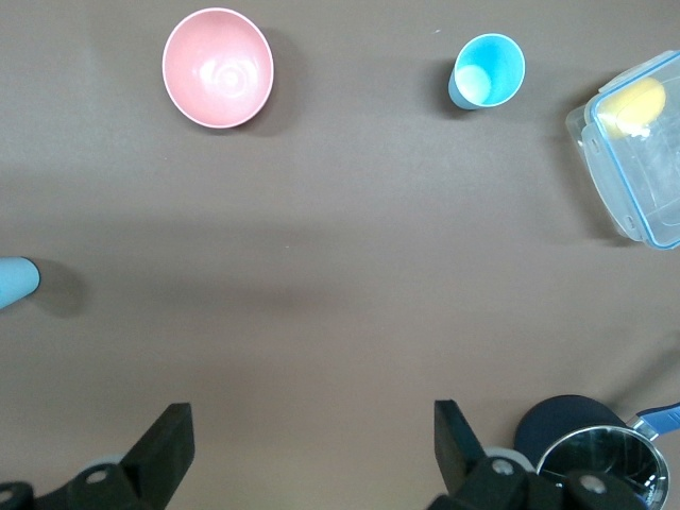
Operator: please estimate depth for the surface at (114,248)
Robot: 0.588 meters.
Operator: Tell me the distance from the viewpoint to the surface at (151,456).
Robot: 0.116 meters.
Operator: In this picture, how far from the camera is the surface at (468,117)?
Robot: 0.533 meters.
Operator: In this picture, how far from the camera is the surface at (223,349)?
Robot: 0.610 meters.
